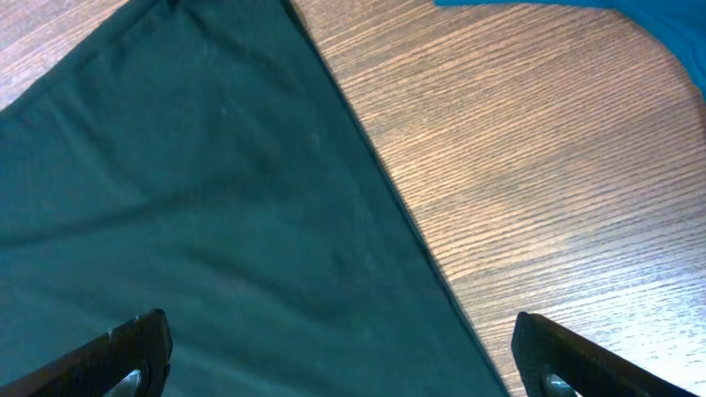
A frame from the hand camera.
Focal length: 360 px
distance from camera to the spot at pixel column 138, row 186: 262 millimetres
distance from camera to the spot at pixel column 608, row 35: 192 millimetres
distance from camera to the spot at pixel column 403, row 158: 220 millimetres
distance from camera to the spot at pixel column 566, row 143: 201 millimetres
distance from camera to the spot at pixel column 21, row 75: 274 millimetres
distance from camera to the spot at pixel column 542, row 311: 211 millimetres
